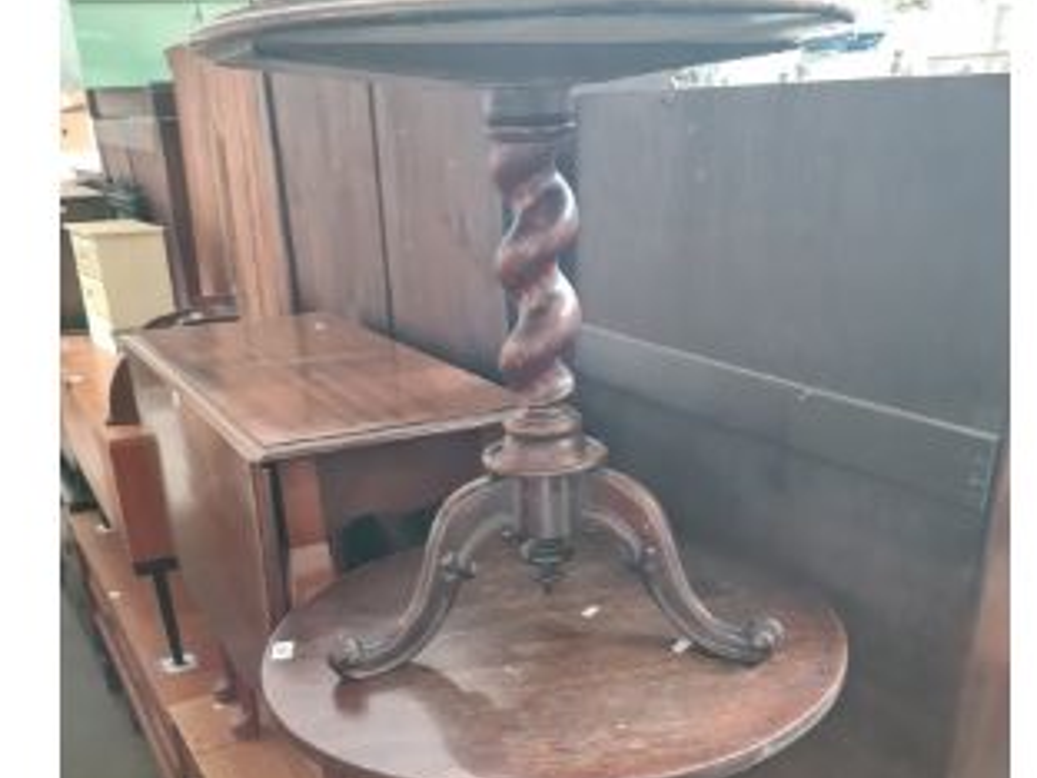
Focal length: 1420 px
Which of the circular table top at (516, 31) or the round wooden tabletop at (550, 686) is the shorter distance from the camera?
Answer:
The circular table top.
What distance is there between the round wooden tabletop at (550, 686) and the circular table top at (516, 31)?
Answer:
2.6 ft.
